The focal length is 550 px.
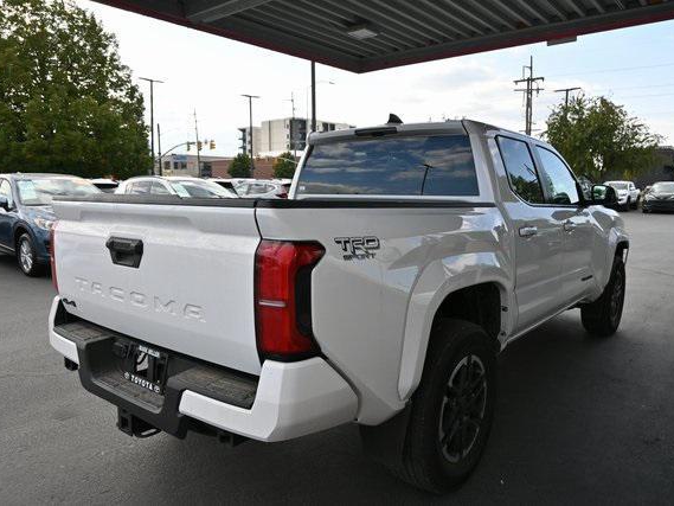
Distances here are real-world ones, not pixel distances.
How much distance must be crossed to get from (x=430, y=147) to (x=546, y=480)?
2151 millimetres

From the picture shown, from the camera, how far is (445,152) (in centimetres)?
367

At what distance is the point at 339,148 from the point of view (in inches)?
163

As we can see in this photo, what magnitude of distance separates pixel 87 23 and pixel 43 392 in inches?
1044

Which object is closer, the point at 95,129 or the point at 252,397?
the point at 252,397

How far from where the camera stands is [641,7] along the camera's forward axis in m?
6.61

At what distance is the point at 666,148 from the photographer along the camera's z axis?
71.4 m

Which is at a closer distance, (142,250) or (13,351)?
(142,250)

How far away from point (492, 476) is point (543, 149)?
2704mm

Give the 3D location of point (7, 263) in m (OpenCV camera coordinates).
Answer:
(-6.29, 0.20, 10.63)

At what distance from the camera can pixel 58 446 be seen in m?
3.38

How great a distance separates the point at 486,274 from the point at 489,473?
43.8 inches

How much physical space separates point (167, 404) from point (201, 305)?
441 mm

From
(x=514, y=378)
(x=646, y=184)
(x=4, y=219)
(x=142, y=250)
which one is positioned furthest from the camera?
(x=646, y=184)

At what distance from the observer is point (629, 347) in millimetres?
5340

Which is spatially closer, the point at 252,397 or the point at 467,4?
the point at 252,397

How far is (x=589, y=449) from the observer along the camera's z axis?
3305 mm

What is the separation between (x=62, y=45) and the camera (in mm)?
25185

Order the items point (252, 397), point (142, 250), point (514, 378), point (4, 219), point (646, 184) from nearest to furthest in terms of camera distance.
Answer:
point (252, 397), point (142, 250), point (514, 378), point (4, 219), point (646, 184)

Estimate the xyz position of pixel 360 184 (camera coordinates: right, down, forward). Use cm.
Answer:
(17, -50, 396)

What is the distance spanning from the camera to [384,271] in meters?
2.29

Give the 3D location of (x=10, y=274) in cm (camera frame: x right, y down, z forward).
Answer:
(-553, 36, 943)

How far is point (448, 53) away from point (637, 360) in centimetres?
535
